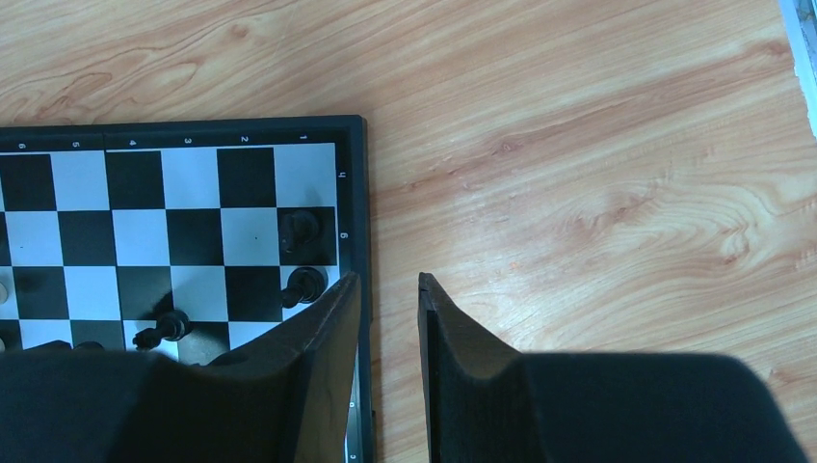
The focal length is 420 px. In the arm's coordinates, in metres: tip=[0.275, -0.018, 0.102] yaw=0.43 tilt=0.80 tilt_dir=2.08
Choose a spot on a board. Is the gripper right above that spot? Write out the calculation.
Board: at (145, 206)
Spot straight below the gripper: (407, 252)
Error right in the image ≈ -0.143 m
Error up in the image ≈ 0.026 m
Image right, in the arm's axes = (cos(yaw), sin(yaw)) = (cos(0.43), sin(0.43)) = (0.909, 0.417)
Image up, in the arm's axes = (-sin(yaw), cos(yaw)) = (-0.417, 0.909)
Move = error right · image right + error up · image up = -0.143 · (0.909, 0.417) + 0.026 · (-0.417, 0.909) = (-0.141, -0.036) m
Goal = tip + move = (0.275, -0.018) + (-0.141, -0.036) = (0.134, -0.054) m
Distance to move = √((-0.141)² + (-0.036)²) = 0.146 m
Lined up (within 0.02 m)? 0.146 ≥ 0.02, so no
